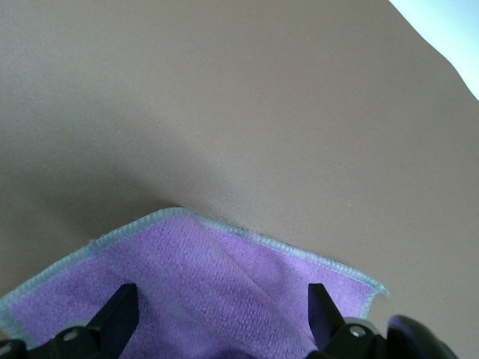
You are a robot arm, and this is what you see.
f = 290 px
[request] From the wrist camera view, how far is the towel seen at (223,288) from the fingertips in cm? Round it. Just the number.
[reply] 2
